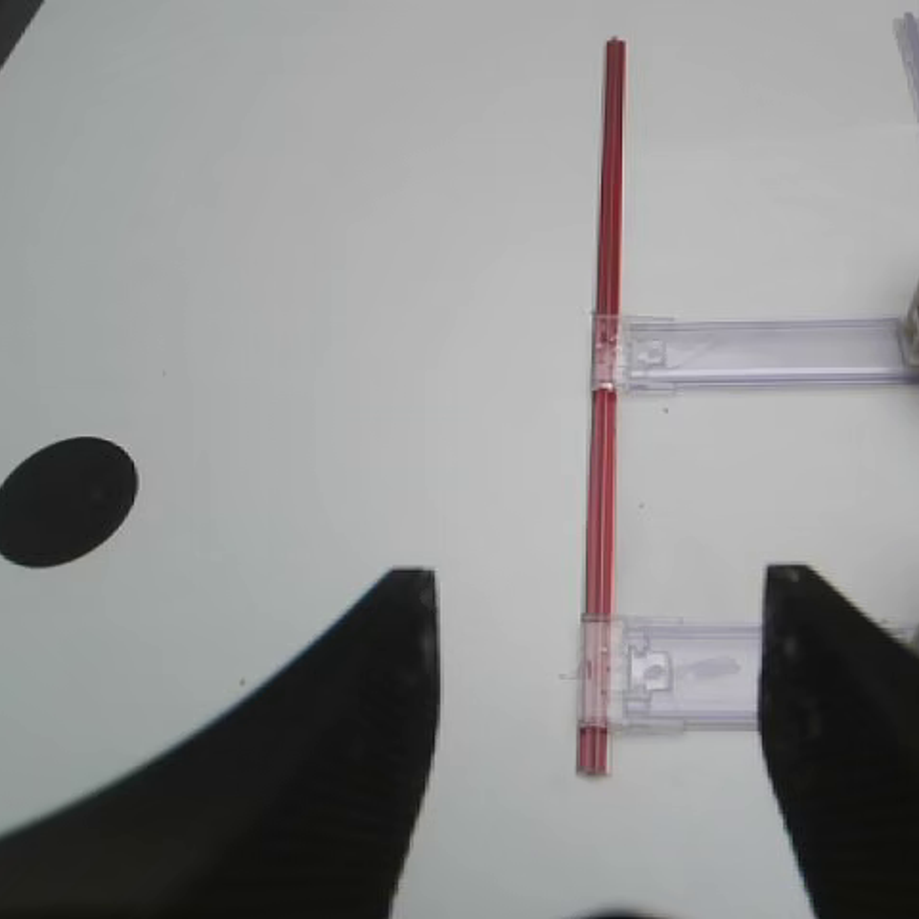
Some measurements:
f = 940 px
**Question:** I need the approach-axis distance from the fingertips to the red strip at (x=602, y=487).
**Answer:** About 23.5 cm.

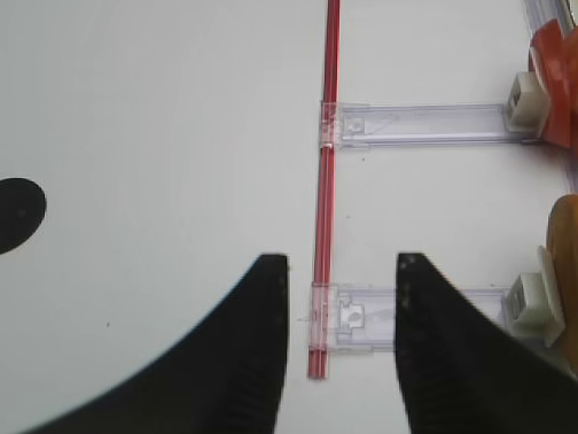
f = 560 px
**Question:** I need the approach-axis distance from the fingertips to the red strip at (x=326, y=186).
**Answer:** About 24.8 cm.

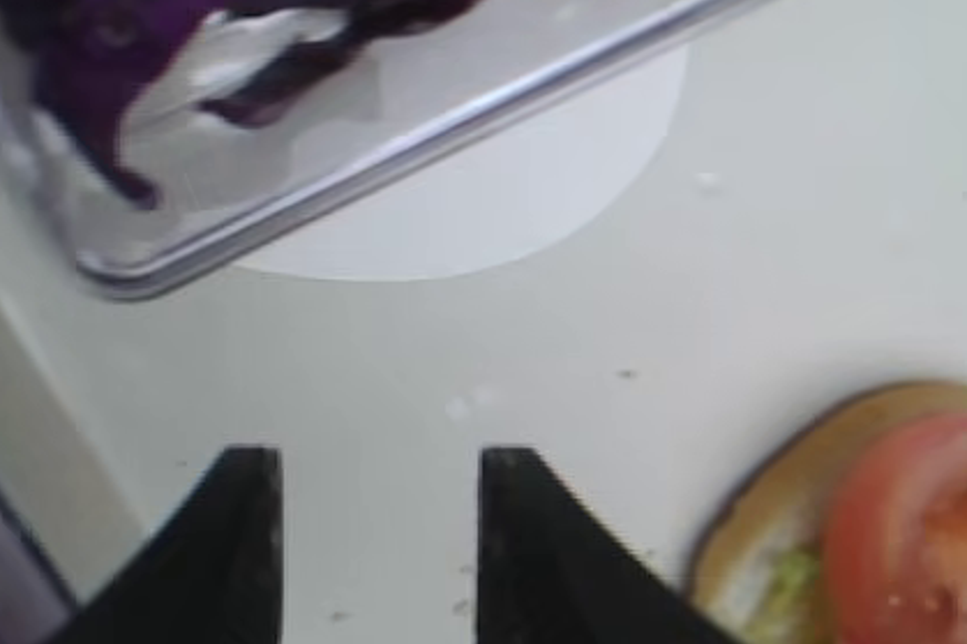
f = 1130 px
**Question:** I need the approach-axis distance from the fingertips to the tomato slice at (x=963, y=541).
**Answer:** About 7.0 cm.

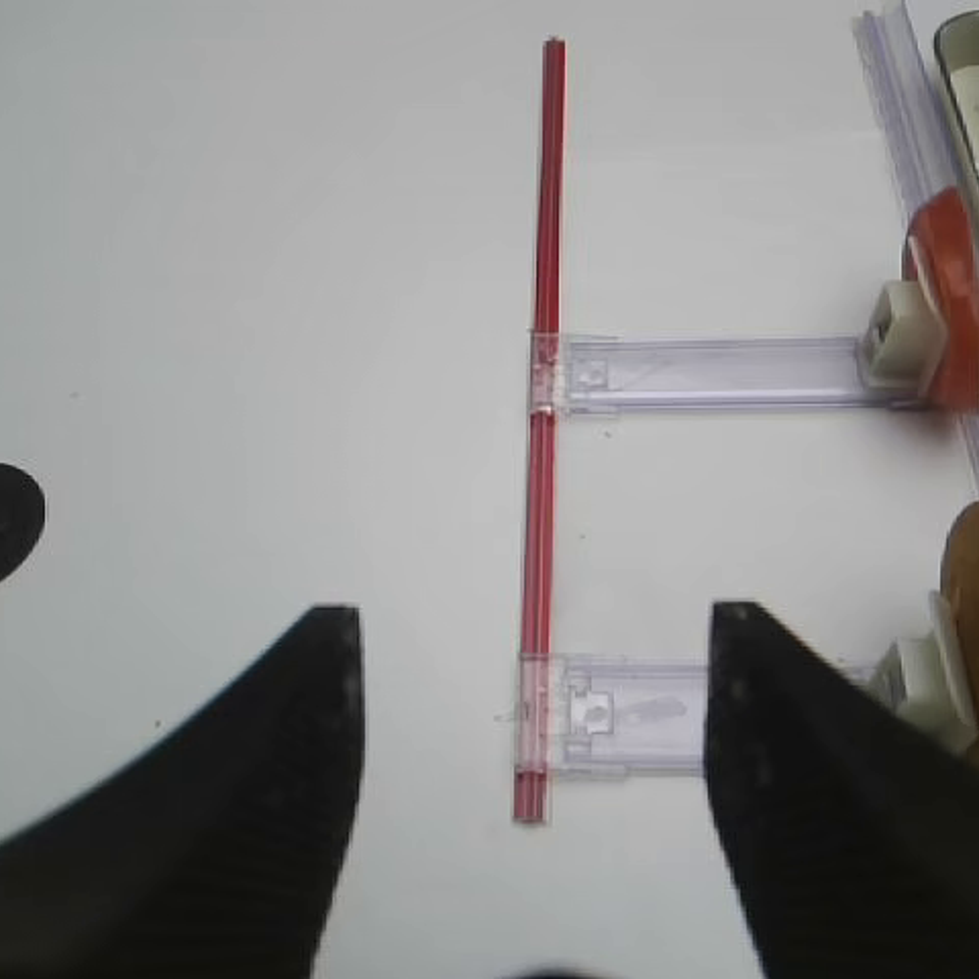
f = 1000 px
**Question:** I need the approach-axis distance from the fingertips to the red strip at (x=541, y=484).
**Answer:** About 24.7 cm.

